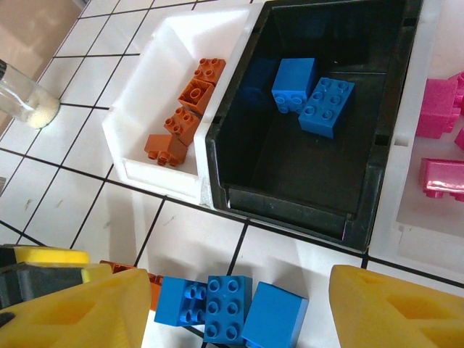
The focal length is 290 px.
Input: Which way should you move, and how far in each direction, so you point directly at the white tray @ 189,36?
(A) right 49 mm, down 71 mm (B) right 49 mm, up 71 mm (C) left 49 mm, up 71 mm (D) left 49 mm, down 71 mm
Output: (C)
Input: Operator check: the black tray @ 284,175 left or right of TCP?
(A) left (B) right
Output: (B)
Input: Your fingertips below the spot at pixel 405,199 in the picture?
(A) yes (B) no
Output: (A)
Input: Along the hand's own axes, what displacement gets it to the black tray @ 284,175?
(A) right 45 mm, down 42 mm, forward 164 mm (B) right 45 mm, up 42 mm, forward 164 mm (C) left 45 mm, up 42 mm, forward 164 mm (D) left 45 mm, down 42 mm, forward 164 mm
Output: (A)
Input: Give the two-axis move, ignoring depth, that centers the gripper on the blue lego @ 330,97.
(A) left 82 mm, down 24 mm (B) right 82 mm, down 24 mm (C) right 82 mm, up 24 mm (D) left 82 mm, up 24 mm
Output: (C)
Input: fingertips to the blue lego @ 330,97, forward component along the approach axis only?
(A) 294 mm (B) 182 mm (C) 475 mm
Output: (B)
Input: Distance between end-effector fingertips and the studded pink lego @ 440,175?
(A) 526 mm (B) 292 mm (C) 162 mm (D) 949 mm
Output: (C)
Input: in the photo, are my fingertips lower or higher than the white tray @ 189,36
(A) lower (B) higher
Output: (A)
